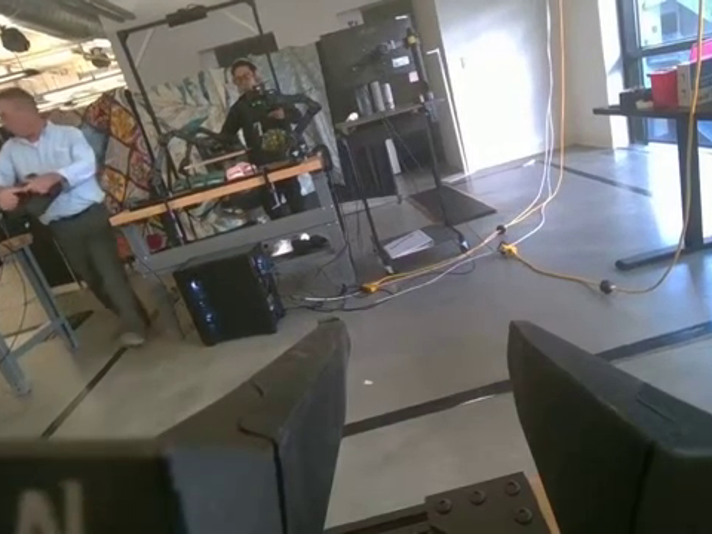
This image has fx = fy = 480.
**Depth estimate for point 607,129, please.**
447 centimetres

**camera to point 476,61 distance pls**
470 centimetres

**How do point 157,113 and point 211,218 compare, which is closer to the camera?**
point 211,218

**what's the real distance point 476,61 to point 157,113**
319 centimetres

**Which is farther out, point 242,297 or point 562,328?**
point 242,297

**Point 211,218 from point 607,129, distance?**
374 centimetres

